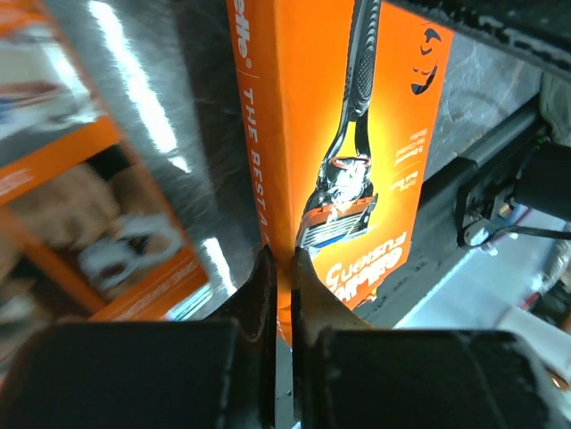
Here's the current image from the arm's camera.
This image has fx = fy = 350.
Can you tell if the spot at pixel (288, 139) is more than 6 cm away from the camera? Yes
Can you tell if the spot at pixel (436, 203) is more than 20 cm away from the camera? Yes
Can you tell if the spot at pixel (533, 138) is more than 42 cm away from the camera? No
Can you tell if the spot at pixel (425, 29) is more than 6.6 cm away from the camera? Yes
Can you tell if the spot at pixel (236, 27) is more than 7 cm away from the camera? Yes
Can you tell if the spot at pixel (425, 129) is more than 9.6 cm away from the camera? Yes
